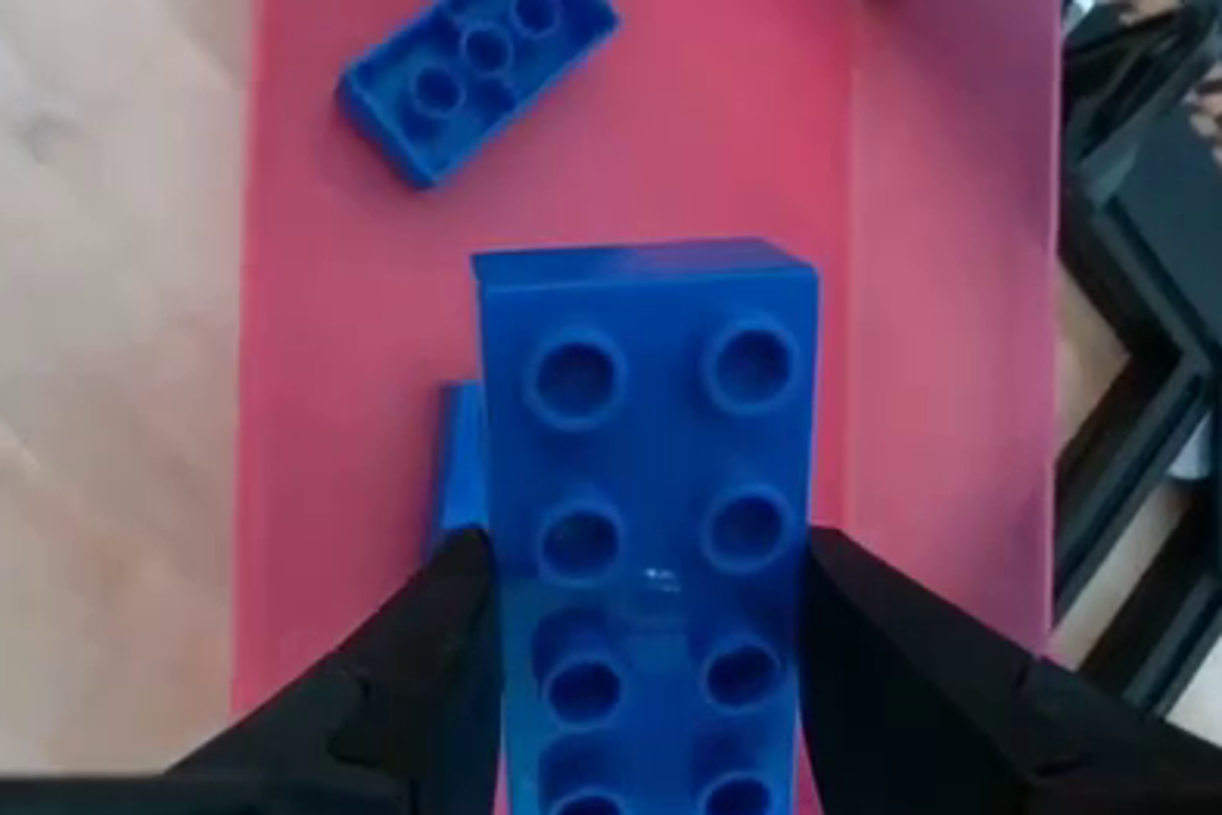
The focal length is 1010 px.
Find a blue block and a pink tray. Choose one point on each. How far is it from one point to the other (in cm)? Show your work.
Blue block: at (645, 340), depth ~ 9.0 cm
Pink tray: at (810, 107), depth ~ 28.7 cm
Difference across the image ~ 10.3 cm
Depth difference = 28.7 - 9.0 = 19.7 cm
Straight-line distance = sqrt(difference across the image**2 + depth difference**2) = sqrt(10.3**2 + 19.7**2) = 22.2 cm
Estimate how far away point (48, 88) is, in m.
0.22
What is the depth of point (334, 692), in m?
0.07
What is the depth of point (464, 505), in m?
0.23
